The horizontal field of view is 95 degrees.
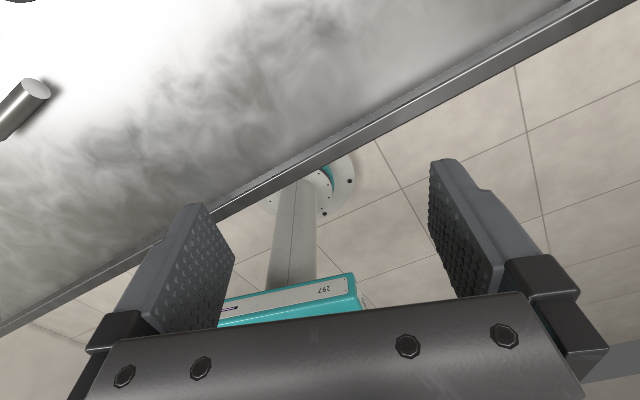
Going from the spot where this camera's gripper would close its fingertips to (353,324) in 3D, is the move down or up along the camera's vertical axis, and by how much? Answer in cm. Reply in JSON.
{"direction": "down", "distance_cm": 2.0}

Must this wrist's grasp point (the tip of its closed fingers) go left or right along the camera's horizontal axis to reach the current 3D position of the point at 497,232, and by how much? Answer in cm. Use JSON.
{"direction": "right", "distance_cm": 4.9}

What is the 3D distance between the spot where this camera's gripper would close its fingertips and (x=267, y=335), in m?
0.071

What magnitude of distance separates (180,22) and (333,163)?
108.2 cm

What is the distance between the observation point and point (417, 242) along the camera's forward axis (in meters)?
1.776

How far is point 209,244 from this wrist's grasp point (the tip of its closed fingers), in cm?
4.9

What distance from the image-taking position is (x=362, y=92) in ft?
1.138

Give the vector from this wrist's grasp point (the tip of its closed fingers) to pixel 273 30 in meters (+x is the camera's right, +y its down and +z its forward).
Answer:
(-0.049, -0.184, 0.174)

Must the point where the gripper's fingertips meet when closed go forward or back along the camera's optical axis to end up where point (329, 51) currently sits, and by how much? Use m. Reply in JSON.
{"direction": "forward", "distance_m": 0.187}

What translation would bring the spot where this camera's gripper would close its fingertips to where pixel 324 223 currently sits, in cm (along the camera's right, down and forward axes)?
(2.5, 12.7, 153.8)

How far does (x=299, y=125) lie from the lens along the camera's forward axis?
14.66 inches

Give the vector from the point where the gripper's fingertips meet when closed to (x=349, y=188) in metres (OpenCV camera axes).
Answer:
(0.146, -0.064, 1.324)

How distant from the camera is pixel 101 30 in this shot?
0.304m

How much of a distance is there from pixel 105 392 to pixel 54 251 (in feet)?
2.055

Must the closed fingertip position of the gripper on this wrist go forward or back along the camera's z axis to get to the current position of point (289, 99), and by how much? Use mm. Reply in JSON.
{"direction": "forward", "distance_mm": 220}

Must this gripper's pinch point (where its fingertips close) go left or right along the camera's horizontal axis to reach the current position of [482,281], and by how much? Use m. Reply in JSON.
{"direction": "right", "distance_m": 0.045}

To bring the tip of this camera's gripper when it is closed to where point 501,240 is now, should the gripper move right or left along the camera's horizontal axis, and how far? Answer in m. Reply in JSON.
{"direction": "right", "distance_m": 0.048}

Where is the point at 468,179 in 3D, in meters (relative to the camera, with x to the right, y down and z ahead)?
(0.051, -0.007, 0.101)

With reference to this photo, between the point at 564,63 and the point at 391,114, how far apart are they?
125.6 cm

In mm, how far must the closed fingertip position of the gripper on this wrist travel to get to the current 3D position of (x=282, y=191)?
1154
